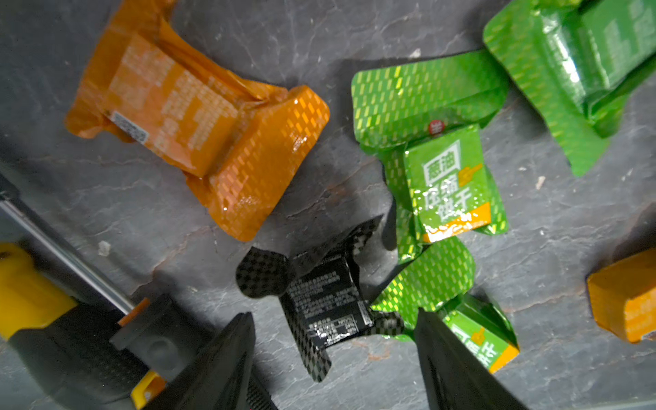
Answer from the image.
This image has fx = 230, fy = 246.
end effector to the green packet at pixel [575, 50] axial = 5 cm
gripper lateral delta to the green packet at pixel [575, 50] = Right by 10 cm
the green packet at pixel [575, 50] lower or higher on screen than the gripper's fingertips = Higher
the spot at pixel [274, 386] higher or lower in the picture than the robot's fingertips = Lower
